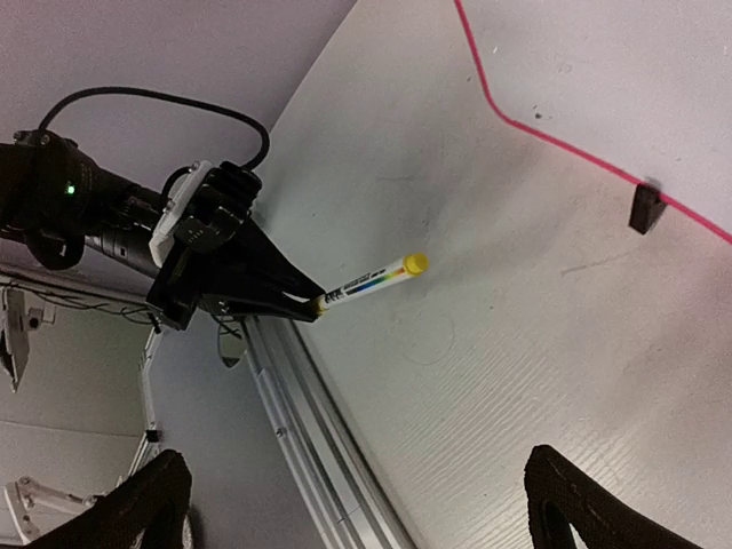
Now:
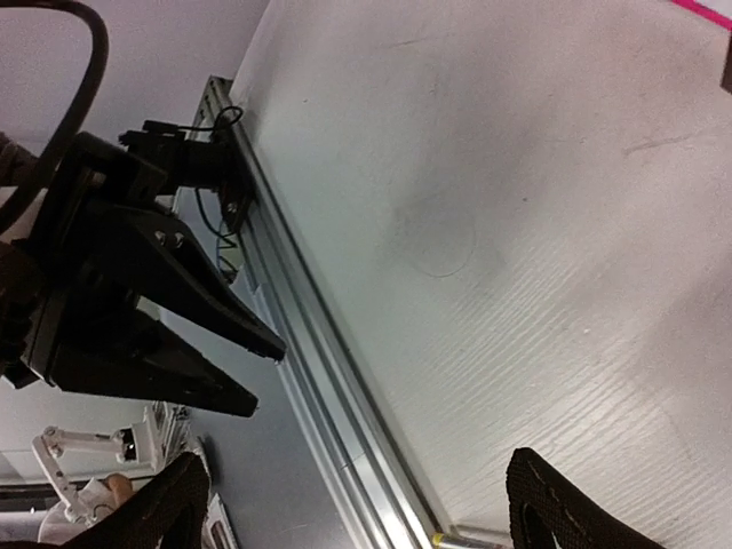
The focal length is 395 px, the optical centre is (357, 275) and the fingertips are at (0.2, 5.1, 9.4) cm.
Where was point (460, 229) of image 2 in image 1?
[442, 328]
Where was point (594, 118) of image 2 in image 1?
[540, 248]
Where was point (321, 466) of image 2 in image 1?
[318, 521]
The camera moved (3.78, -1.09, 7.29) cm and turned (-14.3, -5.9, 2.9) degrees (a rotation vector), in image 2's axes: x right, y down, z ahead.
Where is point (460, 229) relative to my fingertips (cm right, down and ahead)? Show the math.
Match in image 1: (442, 328)
Lens distortion: small
Corrected for the turn = (442, 328) rotated by (14.3, 5.9, -2.9) degrees = (486, 223)
Disparity in x = 486 - 460 = 26 px
Pixels from centre = 486 - 357 = 129 px
Depth = (focal length * move right - pixels from centre * move ahead) / disparity = (395 * 3.78 - 129 * 7.29) / 26 = (1493.1 - 940.41) / 26 = 552.69 / 26 = 21.3 cm
Right of the camera: about 5.7 cm
Down from the camera: about -2.5 cm
Offset = (right, down, depth) - fingertips = (5.7, -2.5, 21.3) - (0.2, 5.1, 9.4) = (5.5, -7.6, 11.9) cm
Would closing now pinch that exact spot? no
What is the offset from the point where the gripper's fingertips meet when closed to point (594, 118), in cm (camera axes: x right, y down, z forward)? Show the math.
Match in image 1: (540, 248)
Lens distortion: too large to triangulate
Estimated depth: about 15.9 cm
Right of the camera: about 11.6 cm
Down from the camera: about -7.7 cm
Offset = (right, down, depth) - fingertips = (11.6, -7.7, 15.9) - (0.2, 5.1, 9.4) = (11.4, -12.8, 6.5) cm
Would closing now pinch that exact spot? no
